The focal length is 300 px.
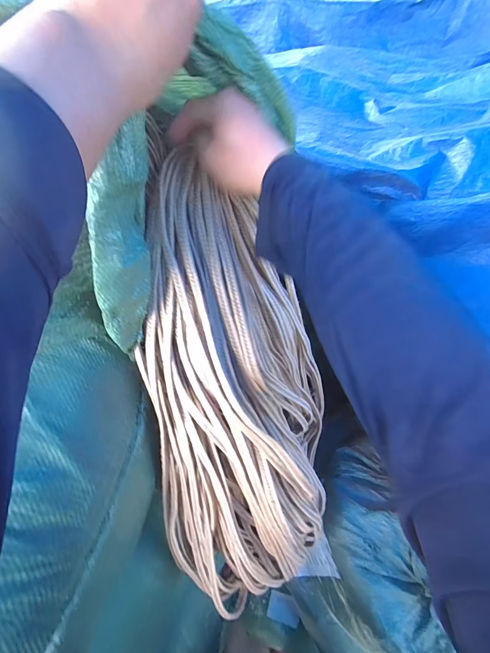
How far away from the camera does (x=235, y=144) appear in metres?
0.255

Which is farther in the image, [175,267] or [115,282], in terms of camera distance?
[175,267]

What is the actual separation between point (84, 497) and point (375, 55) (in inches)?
90.07

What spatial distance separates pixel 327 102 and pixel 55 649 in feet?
5.908

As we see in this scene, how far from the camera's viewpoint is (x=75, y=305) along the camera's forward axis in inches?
12.87

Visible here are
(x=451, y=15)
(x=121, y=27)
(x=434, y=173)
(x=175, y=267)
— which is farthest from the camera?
(x=451, y=15)

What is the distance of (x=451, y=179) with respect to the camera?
1074 mm

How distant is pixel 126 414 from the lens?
35.7cm

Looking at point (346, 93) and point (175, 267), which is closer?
point (175, 267)

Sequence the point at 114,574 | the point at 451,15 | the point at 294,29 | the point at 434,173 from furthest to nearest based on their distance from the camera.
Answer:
the point at 294,29 > the point at 451,15 > the point at 434,173 > the point at 114,574

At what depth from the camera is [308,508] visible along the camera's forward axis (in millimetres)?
428

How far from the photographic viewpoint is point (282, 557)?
0.424m

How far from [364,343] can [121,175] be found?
0.756ft

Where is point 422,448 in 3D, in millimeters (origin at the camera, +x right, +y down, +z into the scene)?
(106, 73, 181)

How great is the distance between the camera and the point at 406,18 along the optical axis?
1694 mm

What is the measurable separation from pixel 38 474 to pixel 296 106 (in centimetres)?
164.3

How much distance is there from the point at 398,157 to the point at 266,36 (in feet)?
5.300

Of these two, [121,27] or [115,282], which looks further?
[115,282]

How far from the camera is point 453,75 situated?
1.403 metres

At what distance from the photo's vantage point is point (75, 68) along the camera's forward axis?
0.471ft

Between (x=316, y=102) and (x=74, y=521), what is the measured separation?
5.637 ft

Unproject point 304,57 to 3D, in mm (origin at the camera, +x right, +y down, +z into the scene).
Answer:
(280, -1260, 1419)

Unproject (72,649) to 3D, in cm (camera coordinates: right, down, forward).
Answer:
(-17.3, 32.4, 30.4)
